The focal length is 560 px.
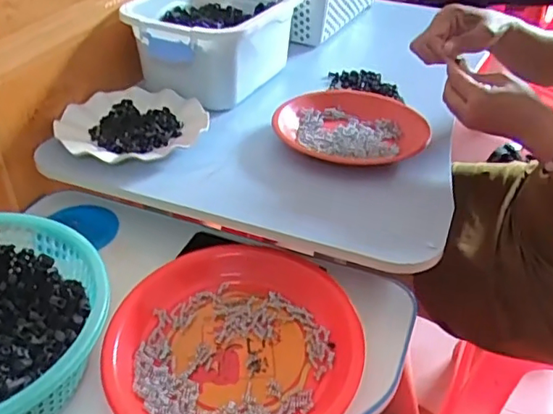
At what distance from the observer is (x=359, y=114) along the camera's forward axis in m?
0.810

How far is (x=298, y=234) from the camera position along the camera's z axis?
561 mm

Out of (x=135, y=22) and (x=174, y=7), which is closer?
(x=135, y=22)

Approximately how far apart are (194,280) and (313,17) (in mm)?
664

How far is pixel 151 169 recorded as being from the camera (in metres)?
0.640

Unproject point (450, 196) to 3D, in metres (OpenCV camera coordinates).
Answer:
(0.199, -0.012, 0.641)

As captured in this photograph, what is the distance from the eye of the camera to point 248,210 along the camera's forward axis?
59.5cm

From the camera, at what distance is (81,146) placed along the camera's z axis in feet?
2.260

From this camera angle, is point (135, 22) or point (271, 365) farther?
point (135, 22)

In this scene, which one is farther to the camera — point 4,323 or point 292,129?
point 292,129

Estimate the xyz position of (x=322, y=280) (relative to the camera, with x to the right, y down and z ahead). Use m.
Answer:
(0.046, 0.075, 0.570)

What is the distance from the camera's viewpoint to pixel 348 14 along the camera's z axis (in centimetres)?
122.0

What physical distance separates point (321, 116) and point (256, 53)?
18.8 cm

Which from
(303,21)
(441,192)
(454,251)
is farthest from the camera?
(303,21)

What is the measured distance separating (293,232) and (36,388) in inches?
10.55

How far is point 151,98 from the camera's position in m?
0.801

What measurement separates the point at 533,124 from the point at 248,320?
16.47 inches

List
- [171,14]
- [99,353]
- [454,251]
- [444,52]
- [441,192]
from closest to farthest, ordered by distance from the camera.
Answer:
[99,353]
[441,192]
[444,52]
[454,251]
[171,14]

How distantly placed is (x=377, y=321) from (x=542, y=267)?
0.350 m

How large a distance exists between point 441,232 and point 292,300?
167 millimetres

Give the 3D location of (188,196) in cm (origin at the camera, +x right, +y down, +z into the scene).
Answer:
(-9.6, -1.1, 60.9)

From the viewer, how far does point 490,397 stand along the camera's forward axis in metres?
0.909

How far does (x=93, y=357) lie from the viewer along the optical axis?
0.504m
